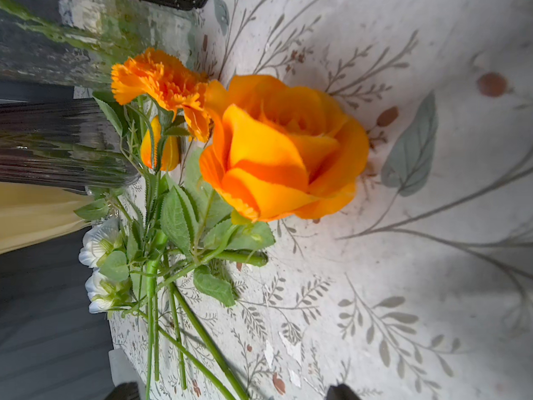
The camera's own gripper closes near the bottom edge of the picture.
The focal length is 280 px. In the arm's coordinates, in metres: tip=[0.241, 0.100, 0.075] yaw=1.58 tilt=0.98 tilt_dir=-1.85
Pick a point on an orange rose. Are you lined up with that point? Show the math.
Orange rose: pixel (280, 150)
Going straight down, the gripper lands at: (360, 331)
Error right in the picture ≈ -0.007 m
Error up in the picture ≈ 0.076 m
Picture right, in the arm's axes = (cos(yaw), sin(yaw)) = (cos(1.58), sin(1.58)) = (-0.009, 1.000)
Picture up, in the arm's axes = (-sin(yaw), cos(yaw)) = (-1.000, -0.009)
Move = error right × picture right + error up × picture up = -0.007 × (-0.009, 1.000) + 0.076 × (-1.000, -0.009) = (-0.076, -0.008) m
Target = tip + move = (0.241, 0.100) + (-0.076, -0.008) = (0.165, 0.092) m
Length of the move = √((-0.076)² + (-0.008)²) = 0.076 m
Lined up (within 0.02 m)? 0.076 ≥ 0.02, so no
